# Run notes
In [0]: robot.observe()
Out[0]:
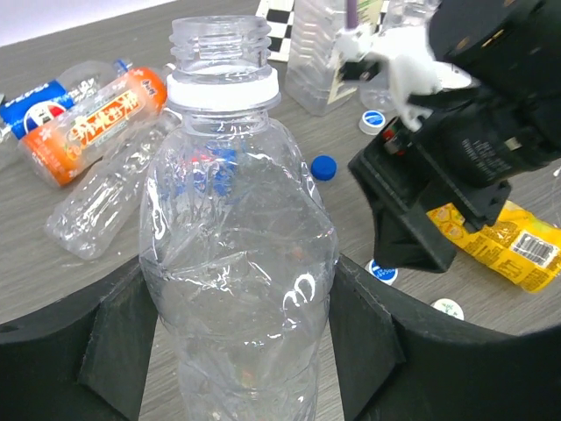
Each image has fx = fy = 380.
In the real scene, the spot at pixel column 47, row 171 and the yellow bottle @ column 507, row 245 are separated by 46.9 cm, point to point.
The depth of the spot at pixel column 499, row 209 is 26.8 cm.
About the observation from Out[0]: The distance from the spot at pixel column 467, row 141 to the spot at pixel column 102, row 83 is 41.9 cm.
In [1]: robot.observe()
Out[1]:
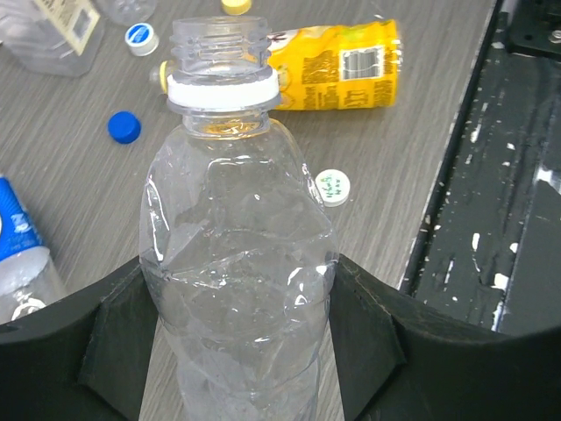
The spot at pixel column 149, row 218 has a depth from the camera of 10.6 cm.
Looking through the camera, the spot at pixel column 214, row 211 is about 9.9 cm away.
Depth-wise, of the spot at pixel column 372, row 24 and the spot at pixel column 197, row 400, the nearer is the spot at pixel column 197, row 400.
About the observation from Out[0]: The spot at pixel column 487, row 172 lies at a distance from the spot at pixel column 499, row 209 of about 5.0 cm.
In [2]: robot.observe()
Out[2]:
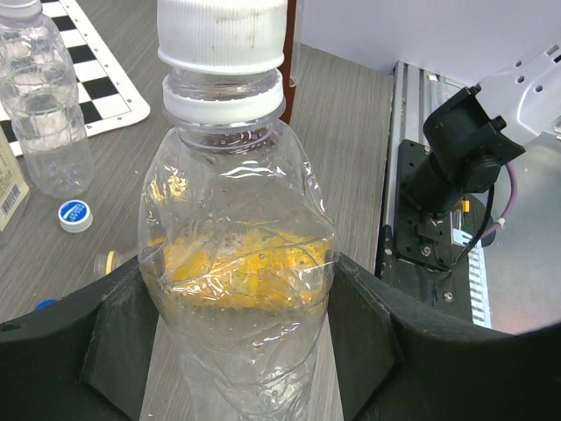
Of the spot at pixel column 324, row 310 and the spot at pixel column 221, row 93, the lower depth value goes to the spot at pixel column 221, row 93.
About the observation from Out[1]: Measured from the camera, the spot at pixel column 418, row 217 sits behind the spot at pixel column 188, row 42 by 23.4 cm.
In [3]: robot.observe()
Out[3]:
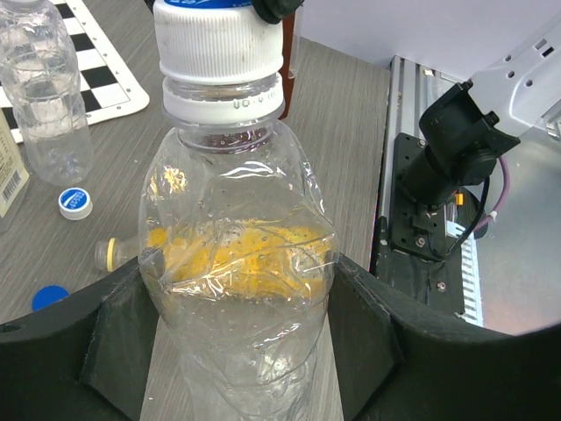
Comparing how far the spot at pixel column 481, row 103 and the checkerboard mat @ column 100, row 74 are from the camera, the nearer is the spot at pixel column 481, row 103.
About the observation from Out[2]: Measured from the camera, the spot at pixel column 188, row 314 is 11.0 cm away.
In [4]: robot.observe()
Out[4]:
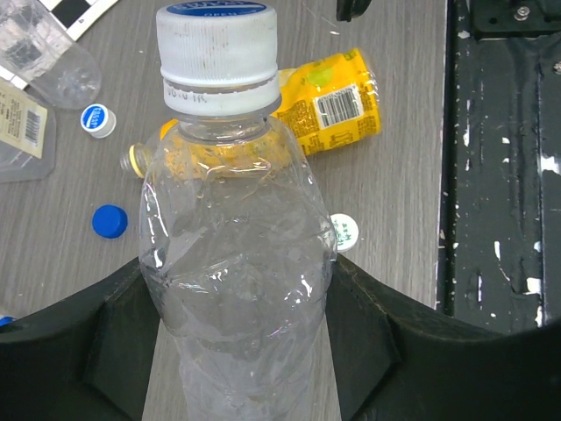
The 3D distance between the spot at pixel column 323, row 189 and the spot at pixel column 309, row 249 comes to 21.4 cm.
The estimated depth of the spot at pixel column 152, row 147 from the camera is 31.3 cm.
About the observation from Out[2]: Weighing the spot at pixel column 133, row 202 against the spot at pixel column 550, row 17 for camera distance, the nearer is the spot at pixel column 133, row 202.
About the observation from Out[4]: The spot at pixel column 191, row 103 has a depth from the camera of 8.8 cm.
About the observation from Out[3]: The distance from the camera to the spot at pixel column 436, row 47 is 67.1 cm.
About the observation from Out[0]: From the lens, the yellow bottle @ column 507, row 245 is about 37.4 cm away.
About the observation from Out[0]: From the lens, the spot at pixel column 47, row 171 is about 38.5 cm away.
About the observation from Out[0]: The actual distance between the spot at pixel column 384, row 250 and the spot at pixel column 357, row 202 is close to 14.6 cm.
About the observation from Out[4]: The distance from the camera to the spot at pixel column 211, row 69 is 8.4 cm.
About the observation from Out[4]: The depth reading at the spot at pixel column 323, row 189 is 32.6 cm.
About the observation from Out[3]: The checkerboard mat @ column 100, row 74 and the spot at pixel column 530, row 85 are 47.6 cm apart.
